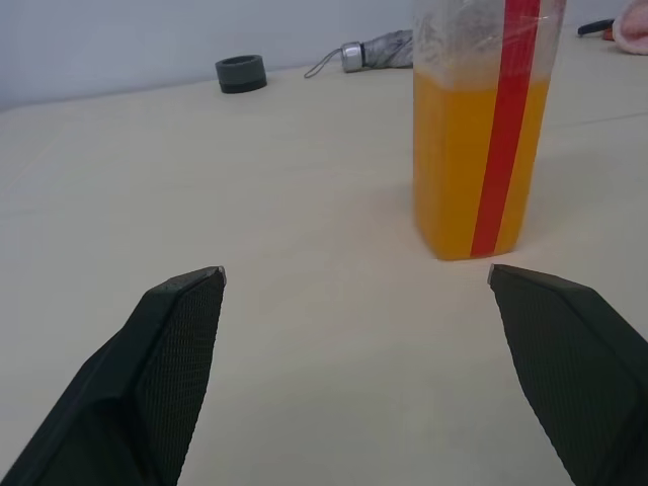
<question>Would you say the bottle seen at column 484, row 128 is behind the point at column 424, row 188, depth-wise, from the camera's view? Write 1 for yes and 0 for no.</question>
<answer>0</answer>
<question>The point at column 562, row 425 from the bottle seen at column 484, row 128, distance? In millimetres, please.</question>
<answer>approximately 121 millimetres</answer>
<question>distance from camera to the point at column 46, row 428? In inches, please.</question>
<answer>approximately 2.2 inches</answer>
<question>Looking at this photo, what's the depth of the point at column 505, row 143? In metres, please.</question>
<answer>approximately 0.164 metres</answer>
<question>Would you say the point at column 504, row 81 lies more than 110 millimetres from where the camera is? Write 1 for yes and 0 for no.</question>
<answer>1</answer>
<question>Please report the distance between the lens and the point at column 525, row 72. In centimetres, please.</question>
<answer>approximately 15.1 centimetres</answer>
